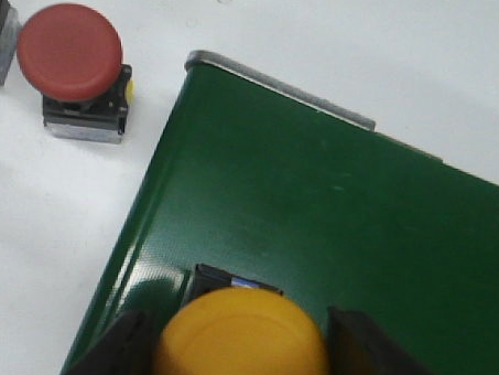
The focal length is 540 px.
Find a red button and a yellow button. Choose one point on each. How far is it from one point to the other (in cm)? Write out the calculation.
Red button: at (69, 52), depth ≈ 20.1 cm
Yellow button: at (241, 366), depth ≈ 11.0 cm
Offset in the image plane ≈ 11.2 cm
Depth offset = 20.1 − 11.0 = 9.1 cm
Straight-line distance = √(offset in the image plane² + depth offset²) = √(11.2² + 9.1²) = 14.4 cm
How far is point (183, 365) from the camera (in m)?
0.111
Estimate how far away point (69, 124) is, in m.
0.244
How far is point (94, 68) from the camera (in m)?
0.201
